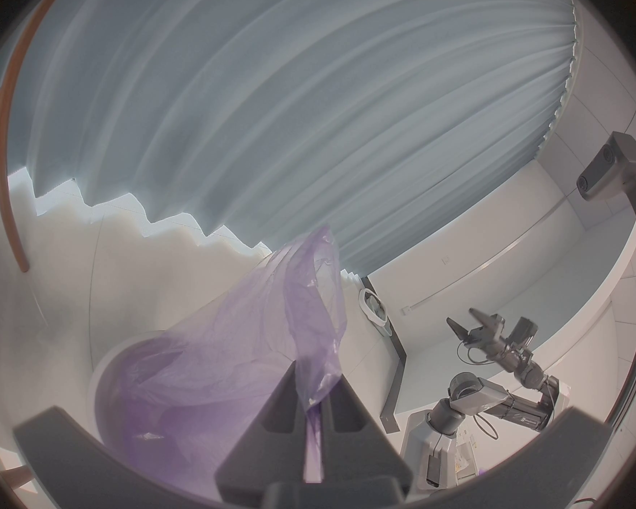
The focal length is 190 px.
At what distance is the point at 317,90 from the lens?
1.388 feet

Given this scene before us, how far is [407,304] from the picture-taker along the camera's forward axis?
187.6 cm

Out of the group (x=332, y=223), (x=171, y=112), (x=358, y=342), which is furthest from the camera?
(x=358, y=342)

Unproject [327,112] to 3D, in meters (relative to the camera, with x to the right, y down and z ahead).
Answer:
(0.029, -0.398, 0.453)

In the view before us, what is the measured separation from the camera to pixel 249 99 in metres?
0.337

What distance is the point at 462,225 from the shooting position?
5.347ft

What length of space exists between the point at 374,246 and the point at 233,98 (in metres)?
1.329

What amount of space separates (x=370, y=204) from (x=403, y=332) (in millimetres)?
1556

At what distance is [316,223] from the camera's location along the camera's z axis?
35.13 inches

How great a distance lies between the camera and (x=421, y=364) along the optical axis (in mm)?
1401

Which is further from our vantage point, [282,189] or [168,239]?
[282,189]

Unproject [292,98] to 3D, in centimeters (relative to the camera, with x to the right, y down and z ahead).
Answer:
(-6.6, -43.9, 43.4)

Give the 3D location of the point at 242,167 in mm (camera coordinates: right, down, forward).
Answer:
(-235, -275, 532)

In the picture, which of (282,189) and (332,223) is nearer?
(282,189)

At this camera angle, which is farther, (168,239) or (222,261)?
(222,261)

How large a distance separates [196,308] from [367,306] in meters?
1.463

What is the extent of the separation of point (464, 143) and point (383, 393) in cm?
162.2

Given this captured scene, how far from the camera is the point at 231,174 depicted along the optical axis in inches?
21.44

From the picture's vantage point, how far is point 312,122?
46.8cm

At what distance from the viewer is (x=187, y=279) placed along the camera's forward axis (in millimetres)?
511

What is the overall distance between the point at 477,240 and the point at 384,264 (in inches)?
40.05

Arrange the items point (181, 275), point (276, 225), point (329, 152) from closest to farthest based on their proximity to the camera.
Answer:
point (181, 275) → point (329, 152) → point (276, 225)

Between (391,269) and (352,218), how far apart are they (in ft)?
3.947
